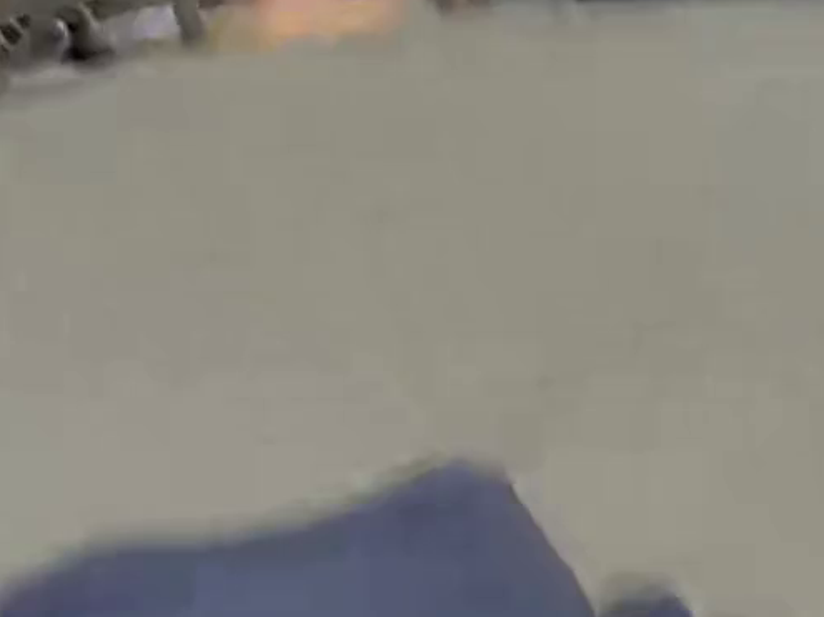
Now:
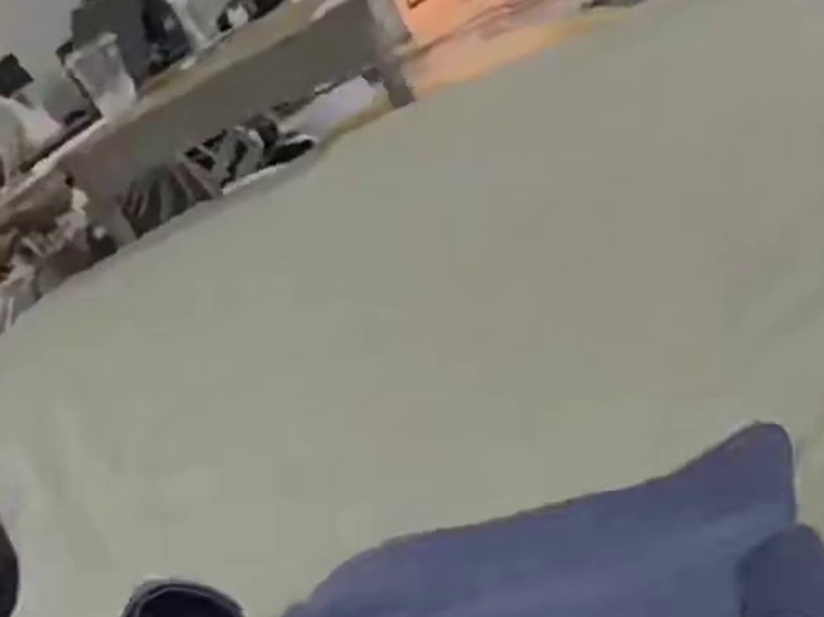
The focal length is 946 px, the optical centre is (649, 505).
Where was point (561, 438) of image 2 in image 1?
[124, 460]
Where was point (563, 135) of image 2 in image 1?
[284, 139]
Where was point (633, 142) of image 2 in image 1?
[335, 168]
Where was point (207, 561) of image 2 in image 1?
out of view
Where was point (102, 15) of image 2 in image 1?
out of view
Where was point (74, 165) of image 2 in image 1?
out of view
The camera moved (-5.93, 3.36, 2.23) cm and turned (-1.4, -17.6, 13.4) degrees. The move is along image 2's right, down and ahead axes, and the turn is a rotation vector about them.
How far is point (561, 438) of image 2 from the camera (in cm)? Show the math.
Match in image 1: (124, 460)
Lens distortion: too large to triangulate
Depth ≈ 34.4 cm
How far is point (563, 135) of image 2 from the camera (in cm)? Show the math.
Match in image 1: (284, 139)
Lens distortion: too large to triangulate
Depth ≈ 65.1 cm
